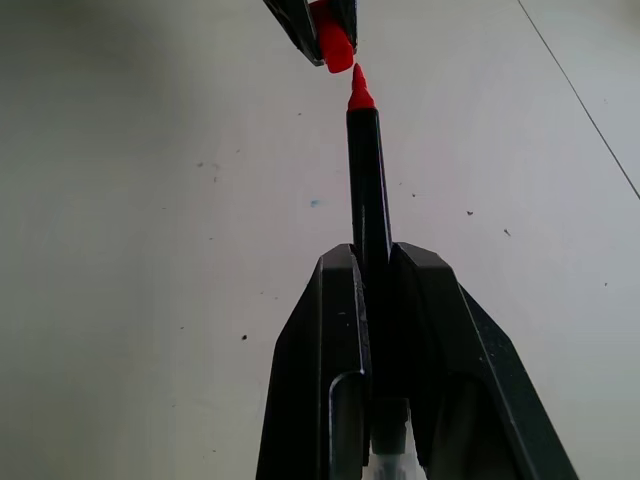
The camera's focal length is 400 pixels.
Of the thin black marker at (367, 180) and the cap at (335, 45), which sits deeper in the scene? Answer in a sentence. From the camera's viewpoint, the farther of the thin black marker at (367, 180) and the cap at (335, 45) is the cap.
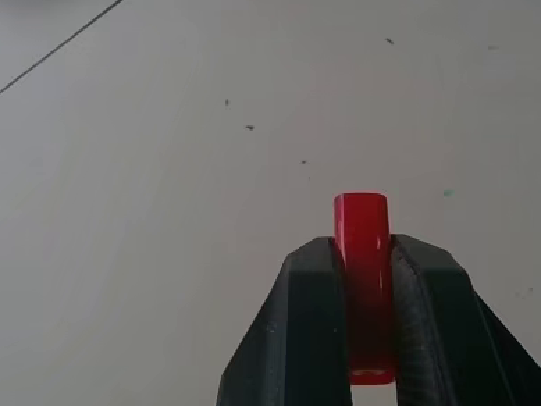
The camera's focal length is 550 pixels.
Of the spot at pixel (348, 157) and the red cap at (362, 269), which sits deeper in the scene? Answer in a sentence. From the camera's viewpoint, the farther of the spot at pixel (348, 157) and the red cap at (362, 269) is the spot at pixel (348, 157).
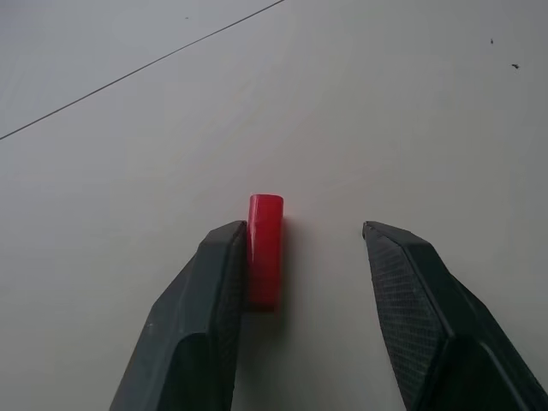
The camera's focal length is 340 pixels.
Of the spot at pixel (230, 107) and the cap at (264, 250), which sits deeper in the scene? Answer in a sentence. From the camera's viewpoint, the farther of the spot at pixel (230, 107) and the cap at (264, 250) is the spot at pixel (230, 107).
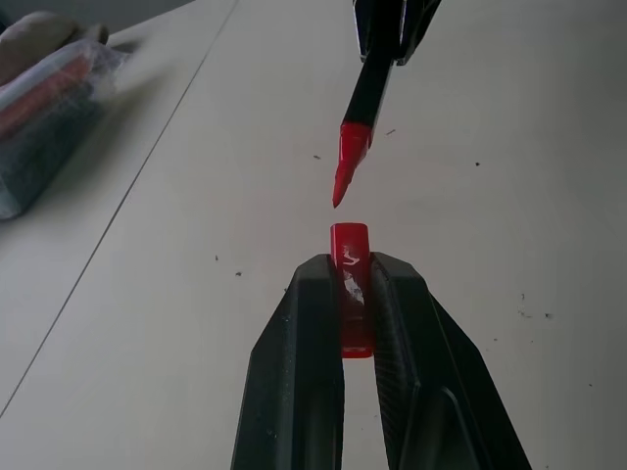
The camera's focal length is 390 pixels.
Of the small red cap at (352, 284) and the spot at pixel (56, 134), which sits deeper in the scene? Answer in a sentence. From the camera's viewpoint, the farther of the small red cap at (352, 284) and the spot at pixel (56, 134) is the spot at pixel (56, 134).
